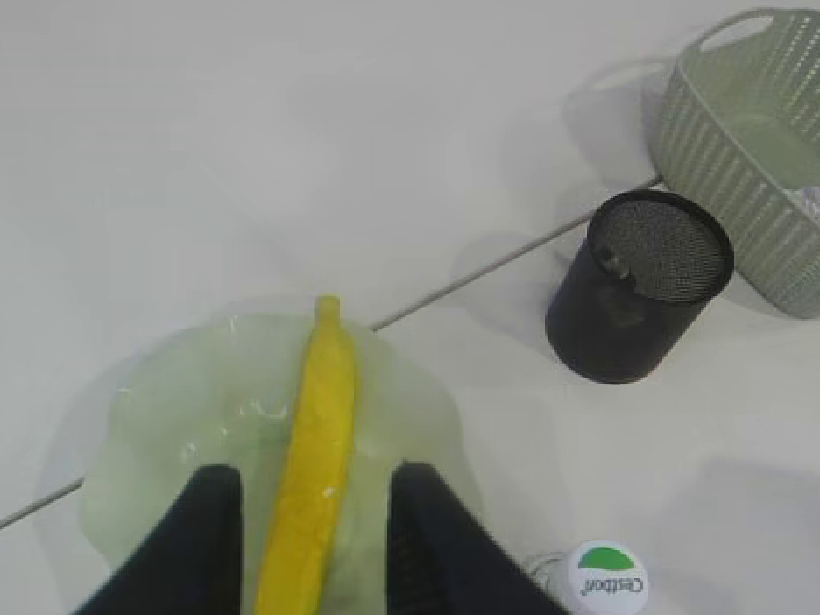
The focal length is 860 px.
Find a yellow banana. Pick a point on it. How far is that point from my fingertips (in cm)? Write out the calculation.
Where the fingertips would meet: pixel (315, 526), depth ≈ 12.0 cm
Yellow banana: pixel (311, 487), depth ≈ 49.3 cm
Ahead = object depth - fingertip depth = 49.3 - 12.0 = 37.3 cm
Right of the fingertips ≈ 0.5 cm
Down from the fingertips ≈ 7.6 cm
Total distance = √(ahead² + right² + down²) = √(37.3² + 0.5² + 7.6²) = 38.1 cm
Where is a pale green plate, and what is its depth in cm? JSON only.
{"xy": [211, 398], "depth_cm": 53.4}
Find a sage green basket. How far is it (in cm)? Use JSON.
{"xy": [759, 114], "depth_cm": 69.1}
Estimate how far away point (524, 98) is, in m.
0.707
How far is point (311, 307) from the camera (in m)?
0.600
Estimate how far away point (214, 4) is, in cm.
76.0
